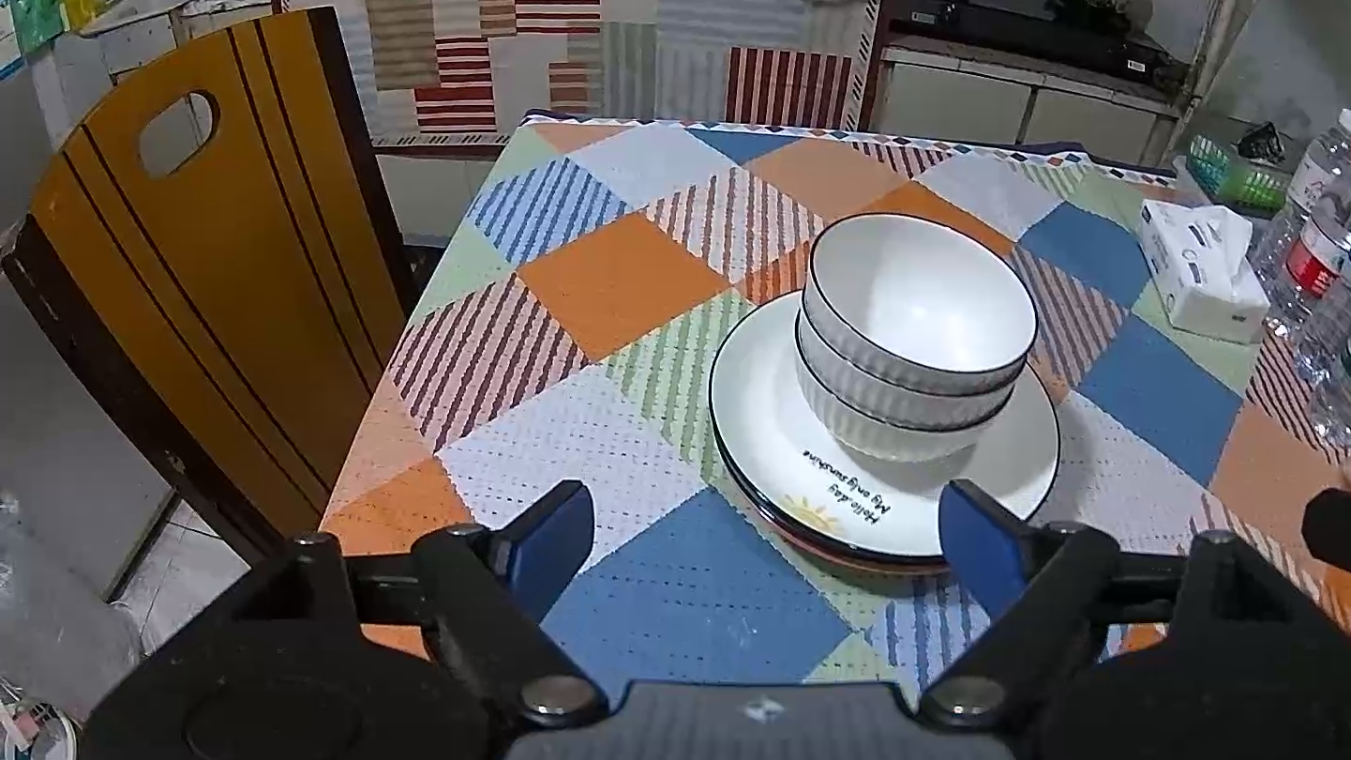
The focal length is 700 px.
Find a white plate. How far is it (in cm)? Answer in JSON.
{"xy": [862, 509], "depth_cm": 35.7}
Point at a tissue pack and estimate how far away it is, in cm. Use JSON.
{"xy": [1195, 250], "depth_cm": 52.7}
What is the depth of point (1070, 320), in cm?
53.0
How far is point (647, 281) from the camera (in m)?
0.524
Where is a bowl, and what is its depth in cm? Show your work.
Pixel: (914, 301)
Opposite edges: (809, 265), (1033, 345)
Apparent size = sqrt((1033 - 809)^2 + (345 - 265)^2) = 238 px
Actual size ≈ 12.1 cm
Distance from the camera = focal length * actual size / apparent size = 700 * 12.1 / 238 = 35.6 cm
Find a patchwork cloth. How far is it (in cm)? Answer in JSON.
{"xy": [570, 322], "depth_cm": 48.5}
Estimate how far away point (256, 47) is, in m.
0.470
